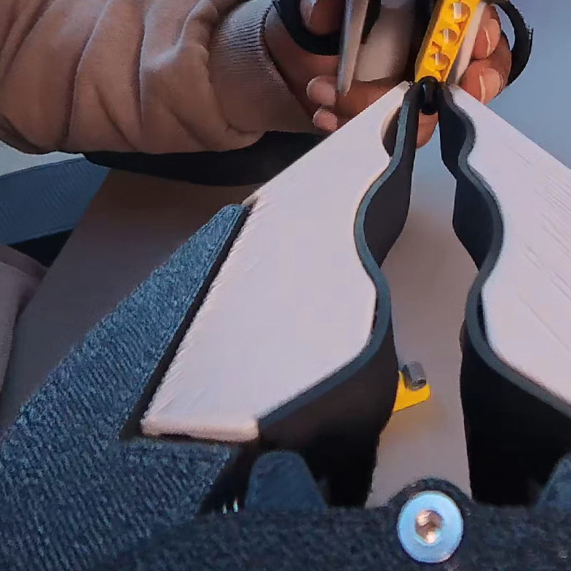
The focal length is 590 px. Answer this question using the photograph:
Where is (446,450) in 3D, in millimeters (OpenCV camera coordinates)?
(58, 56, 217)

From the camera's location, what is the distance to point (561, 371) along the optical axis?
0.068 m

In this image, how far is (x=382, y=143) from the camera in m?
0.106

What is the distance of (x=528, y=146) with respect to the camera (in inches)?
3.92

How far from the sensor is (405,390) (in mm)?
227

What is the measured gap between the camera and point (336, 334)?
78 mm

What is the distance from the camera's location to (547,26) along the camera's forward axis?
1.171 feet

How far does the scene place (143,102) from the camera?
342 mm

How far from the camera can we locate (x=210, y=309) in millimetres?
85

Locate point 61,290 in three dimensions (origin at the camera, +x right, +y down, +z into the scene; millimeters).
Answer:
(-108, -4, 345)

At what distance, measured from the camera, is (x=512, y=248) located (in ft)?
0.270

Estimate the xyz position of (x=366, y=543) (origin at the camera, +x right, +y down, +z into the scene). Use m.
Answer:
(0.008, 0.021, 0.057)
